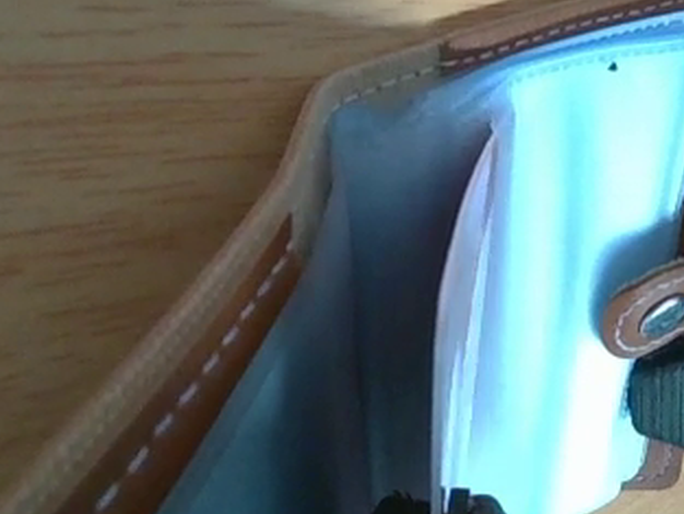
[request] Which is closer: the spot at pixel 621,506, the spot at pixel 359,228? Answer in a sentence.
[reply] The spot at pixel 359,228 is nearer the lens.
[request] Need depth of the spot at pixel 309,1 from the camera. Roughly is fine. Tell me briefly.
[reply] Estimated at 9cm.
[request] distance camera the spot at pixel 239,372
Roughly is fine. Answer in a sentence.
[reply] That's 8cm.
[request] Compute the depth of the spot at pixel 274,57 in camera coordinates. Roughly is fine. Tell me briefly.
[reply] About 9cm.
[request] How far does the camera sit from the spot at pixel 368,141? Roughly is fine. Tell me briefly.
[reply] Estimated at 9cm.
[request] How far is the spot at pixel 274,197 from where the picture was taken? Roughly is fine. Tell me briefly.
[reply] Somewhere near 9cm.
[request] I'd like to know the distance between the spot at pixel 274,57 and the spot at pixel 239,372. Roughly is fine. Answer in a sentence.
[reply] I get 3cm.
